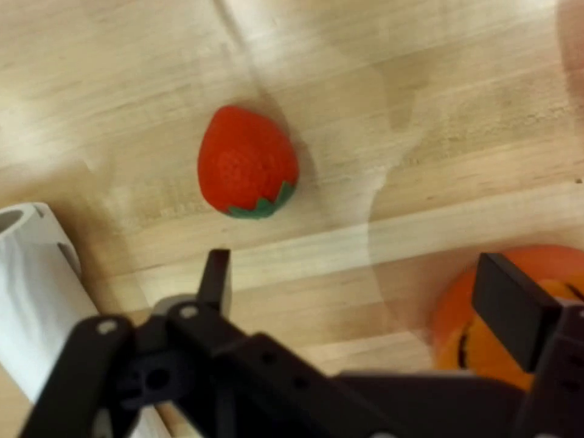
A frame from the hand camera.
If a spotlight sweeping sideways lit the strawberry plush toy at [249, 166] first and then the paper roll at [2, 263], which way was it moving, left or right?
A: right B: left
B: left
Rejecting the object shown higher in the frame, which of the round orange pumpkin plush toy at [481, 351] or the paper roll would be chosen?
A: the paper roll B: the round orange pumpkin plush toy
B: the round orange pumpkin plush toy
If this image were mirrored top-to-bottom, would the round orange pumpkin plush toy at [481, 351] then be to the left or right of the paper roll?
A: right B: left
A: right
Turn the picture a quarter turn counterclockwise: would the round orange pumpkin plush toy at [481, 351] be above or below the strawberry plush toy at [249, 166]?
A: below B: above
B: above
